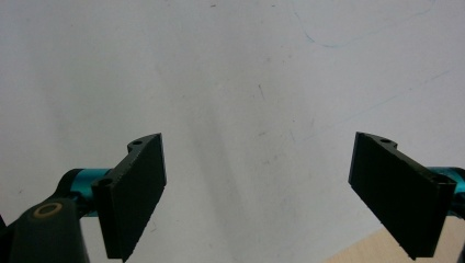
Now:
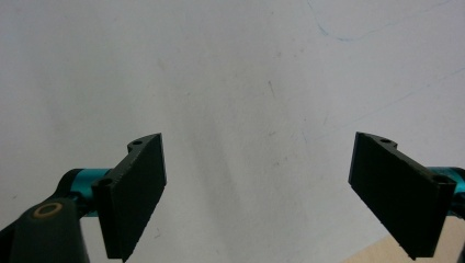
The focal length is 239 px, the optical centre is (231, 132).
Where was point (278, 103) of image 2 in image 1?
[267, 105]
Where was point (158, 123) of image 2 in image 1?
[156, 123]
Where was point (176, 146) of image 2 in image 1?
[171, 145]
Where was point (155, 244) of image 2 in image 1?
[151, 238]
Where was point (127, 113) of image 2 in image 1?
[127, 114]
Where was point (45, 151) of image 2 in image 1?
[50, 149]
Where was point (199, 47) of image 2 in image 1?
[193, 54]
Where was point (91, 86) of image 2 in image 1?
[93, 89]
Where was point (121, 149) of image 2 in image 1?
[121, 149]
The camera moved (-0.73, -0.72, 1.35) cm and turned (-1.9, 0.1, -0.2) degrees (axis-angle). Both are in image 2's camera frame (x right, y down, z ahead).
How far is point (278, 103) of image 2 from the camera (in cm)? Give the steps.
In image 1: (267, 105)
Lens distortion: small
Without the rotation = (267, 105) rotated by (1.9, -0.1, 0.2) degrees = (267, 97)
Parallax in x = 267 − 278 = -11 px
Pixels from centre = 267 − 231 = 36 px
Depth = (focal length × move right − pixels from centre × move ahead) / parallax = (239 × (-0.73) − 36 × 1.35) / (-11) = (-174.47 − 48.6) / (-11) = -223.07 / (-11) = 20.3 cm
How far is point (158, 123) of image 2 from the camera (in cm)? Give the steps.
In image 1: (156, 123)
Lens distortion: small
Without the rotation = (156, 123) rotated by (1.9, -0.1, 0.2) degrees = (155, 115)
Parallax in y = 115 − 123 = -8 px, too small to triangulate
Depth ≈ 19.1 cm
